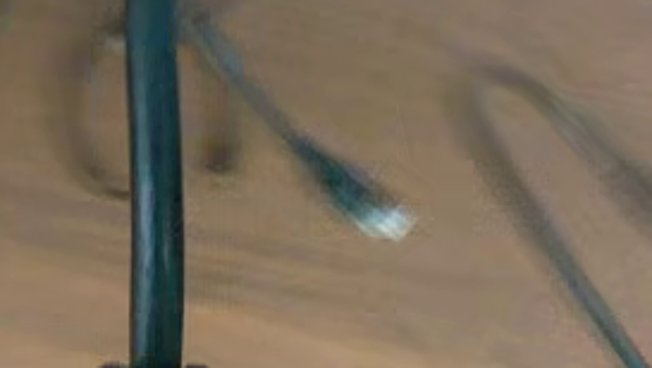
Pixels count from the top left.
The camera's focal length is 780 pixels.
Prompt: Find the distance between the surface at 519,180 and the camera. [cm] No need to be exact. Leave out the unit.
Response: 52

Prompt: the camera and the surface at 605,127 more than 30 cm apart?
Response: Yes

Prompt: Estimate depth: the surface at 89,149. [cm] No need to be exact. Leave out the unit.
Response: 49

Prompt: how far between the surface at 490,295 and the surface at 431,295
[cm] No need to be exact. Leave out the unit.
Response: 4

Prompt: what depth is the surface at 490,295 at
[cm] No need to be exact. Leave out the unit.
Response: 50

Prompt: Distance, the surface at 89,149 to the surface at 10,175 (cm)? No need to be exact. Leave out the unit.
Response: 5

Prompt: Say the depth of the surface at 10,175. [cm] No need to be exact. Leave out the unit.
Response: 47

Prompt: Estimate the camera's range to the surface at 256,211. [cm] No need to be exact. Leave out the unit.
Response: 49

